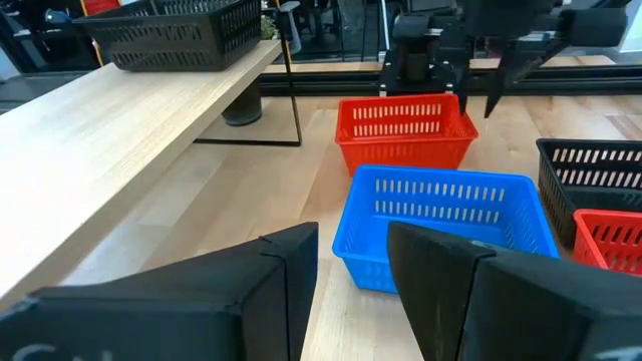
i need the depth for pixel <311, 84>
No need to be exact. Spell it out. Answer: sixty-three centimetres
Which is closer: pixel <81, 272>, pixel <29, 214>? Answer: pixel <29, 214>
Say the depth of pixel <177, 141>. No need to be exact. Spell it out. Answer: twenty-two centimetres
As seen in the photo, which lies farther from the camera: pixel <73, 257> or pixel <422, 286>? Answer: pixel <73, 257>
